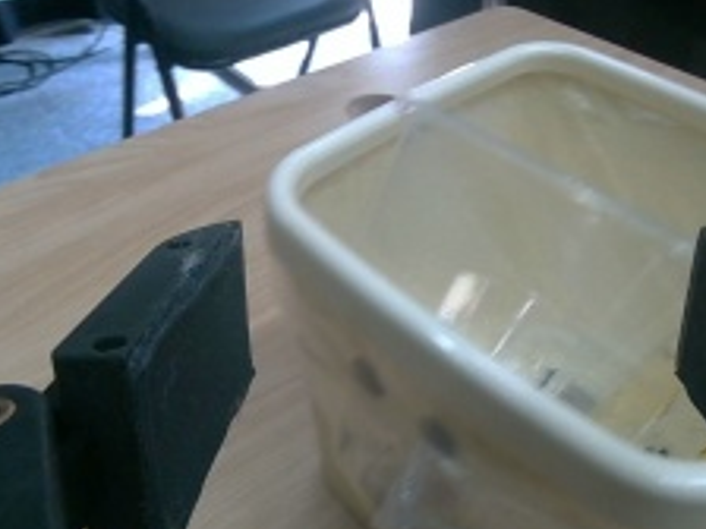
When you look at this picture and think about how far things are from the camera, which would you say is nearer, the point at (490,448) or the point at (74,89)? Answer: point at (490,448)
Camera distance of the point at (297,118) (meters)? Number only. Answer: 0.523
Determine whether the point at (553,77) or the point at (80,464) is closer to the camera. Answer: point at (80,464)
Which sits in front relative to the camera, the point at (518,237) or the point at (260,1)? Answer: point at (518,237)
